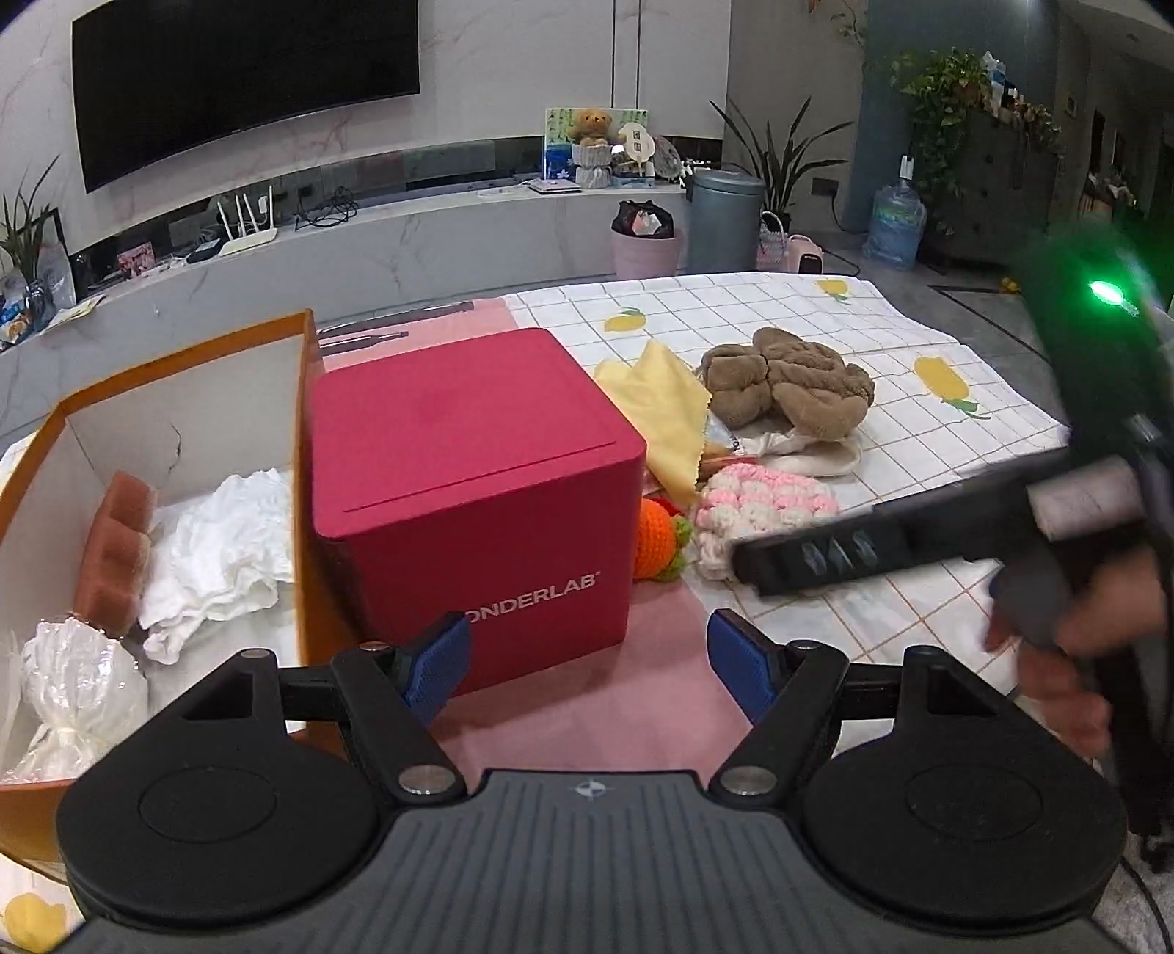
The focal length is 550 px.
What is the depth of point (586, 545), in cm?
20.0
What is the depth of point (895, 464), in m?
0.37
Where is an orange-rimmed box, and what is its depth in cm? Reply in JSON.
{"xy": [189, 419], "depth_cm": 29.4}
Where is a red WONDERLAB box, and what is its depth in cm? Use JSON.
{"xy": [478, 478], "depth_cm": 17.2}
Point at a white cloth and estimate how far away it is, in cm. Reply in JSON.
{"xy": [221, 551], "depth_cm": 25.0}
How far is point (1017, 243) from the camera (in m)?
2.19
